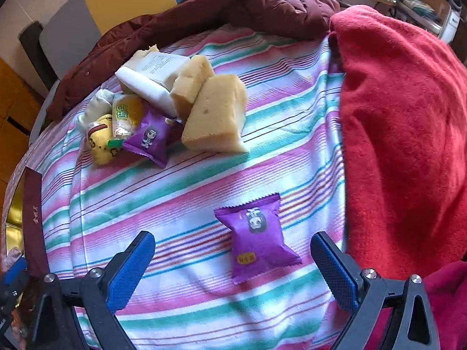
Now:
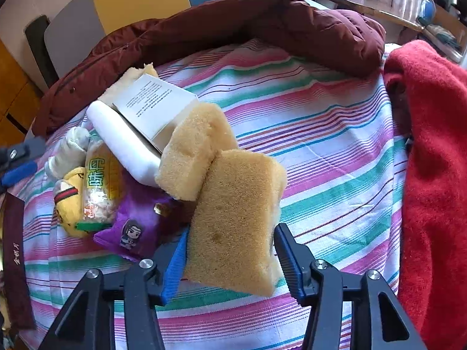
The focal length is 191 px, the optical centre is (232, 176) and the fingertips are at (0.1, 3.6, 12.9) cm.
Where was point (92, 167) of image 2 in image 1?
[118, 109]
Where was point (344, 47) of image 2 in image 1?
[289, 19]
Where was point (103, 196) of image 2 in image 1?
[128, 123]
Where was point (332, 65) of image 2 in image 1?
[286, 34]
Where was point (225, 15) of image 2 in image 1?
[203, 8]
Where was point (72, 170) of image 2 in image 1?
[100, 117]
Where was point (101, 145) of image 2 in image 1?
[124, 98]
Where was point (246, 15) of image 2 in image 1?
[221, 6]
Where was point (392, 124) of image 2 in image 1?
[327, 63]
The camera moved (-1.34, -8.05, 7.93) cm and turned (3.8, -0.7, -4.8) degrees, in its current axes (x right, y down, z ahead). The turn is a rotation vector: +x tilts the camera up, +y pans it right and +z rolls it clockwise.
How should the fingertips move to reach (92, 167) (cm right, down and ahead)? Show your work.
Same point in image 1: (118, 109)
Lens distortion: too large to triangulate
Estimated depth ≈ 14.2 cm
Right of the camera ≈ -13.0 cm
Down from the camera ≈ -0.8 cm
Offset = (right, down, depth) - fingertips = (-13.0, -0.8, 14.2) - (0.1, 3.6, 12.9) = (-13.1, -4.4, 1.3) cm
Would closing now pinch that exact spot? no
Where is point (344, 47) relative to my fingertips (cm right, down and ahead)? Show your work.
Same point in image 1: (289, 19)
Lens distortion: too large to triangulate
Estimated depth ≈ 14.9 cm
Right of the camera ≈ 12.5 cm
Down from the camera ≈ -14.5 cm
Offset = (right, down, depth) - fingertips = (12.5, -14.5, 14.9) - (0.1, 3.6, 12.9) = (12.4, -18.1, 2.0) cm
Would closing now pinch that exact spot? no
